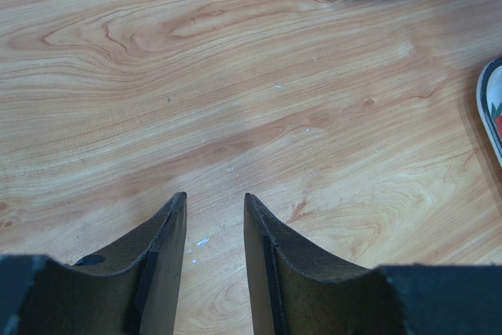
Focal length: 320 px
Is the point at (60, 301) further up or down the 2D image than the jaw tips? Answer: The point at (60, 301) is further down in the 2D image.
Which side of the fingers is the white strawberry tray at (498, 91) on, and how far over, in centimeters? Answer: That's 25.9 centimetres to the right.
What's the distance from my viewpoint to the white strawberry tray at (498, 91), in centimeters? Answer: It's 28.6 centimetres away.
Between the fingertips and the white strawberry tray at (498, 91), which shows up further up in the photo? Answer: The white strawberry tray at (498, 91) is further up in the photo.
